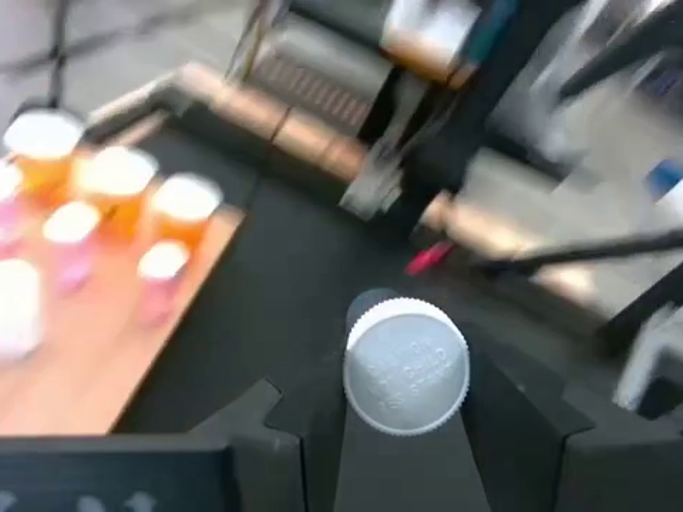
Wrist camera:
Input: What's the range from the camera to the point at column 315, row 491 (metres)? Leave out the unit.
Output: 0.068
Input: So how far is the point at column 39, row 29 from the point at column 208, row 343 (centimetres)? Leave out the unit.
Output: 243.1
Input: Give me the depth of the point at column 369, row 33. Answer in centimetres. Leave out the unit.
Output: 79.7
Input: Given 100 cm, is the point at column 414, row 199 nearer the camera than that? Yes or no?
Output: yes
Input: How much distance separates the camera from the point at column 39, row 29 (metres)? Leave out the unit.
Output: 2.162
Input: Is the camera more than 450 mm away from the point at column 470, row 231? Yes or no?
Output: yes
